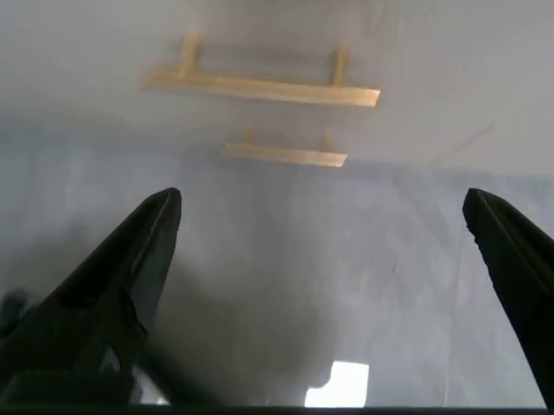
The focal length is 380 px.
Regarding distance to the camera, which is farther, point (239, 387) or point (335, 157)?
point (239, 387)

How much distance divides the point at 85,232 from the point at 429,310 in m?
0.596

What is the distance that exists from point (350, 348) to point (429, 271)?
0.599ft

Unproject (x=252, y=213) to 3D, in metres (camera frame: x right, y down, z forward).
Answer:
(-0.040, 0.010, 0.634)

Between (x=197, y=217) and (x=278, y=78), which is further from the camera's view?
(x=197, y=217)

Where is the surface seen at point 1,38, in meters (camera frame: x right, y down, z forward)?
(-0.177, -0.109, 0.251)

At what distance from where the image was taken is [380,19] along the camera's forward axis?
0.181m

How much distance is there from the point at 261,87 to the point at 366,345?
19.59 inches

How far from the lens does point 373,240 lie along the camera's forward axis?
613mm

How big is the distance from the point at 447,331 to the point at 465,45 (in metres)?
0.537

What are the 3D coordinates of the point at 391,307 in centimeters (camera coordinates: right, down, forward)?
(18.8, 16.3, 60.5)

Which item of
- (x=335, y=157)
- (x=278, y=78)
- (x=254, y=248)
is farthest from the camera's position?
(x=254, y=248)

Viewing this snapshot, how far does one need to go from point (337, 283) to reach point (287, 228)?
0.120 m

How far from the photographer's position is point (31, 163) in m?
0.676

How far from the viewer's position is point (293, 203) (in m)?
0.626

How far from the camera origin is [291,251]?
0.625 metres

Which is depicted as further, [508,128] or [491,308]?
[491,308]

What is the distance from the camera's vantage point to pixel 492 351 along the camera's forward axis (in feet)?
1.977

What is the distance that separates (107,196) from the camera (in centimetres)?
66.2

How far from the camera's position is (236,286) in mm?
639

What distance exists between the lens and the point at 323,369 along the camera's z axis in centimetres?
63.2

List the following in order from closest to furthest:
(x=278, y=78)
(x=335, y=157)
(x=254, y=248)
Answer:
(x=278, y=78), (x=335, y=157), (x=254, y=248)

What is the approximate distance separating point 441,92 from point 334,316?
446 mm
